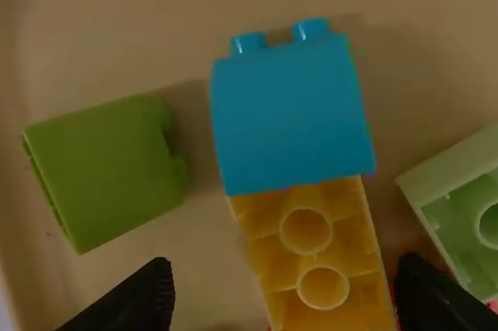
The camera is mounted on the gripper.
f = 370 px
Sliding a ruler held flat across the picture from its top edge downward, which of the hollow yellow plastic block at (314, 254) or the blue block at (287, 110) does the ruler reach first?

the blue block

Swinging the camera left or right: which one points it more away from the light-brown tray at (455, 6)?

left

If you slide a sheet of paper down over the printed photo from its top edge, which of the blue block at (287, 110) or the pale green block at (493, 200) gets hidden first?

the blue block

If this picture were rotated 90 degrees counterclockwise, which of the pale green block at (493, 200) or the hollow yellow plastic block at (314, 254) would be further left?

the pale green block

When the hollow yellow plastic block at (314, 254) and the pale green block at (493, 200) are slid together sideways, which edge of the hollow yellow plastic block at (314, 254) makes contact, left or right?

right

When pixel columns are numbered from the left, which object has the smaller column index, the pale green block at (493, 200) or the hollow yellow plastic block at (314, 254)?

the hollow yellow plastic block

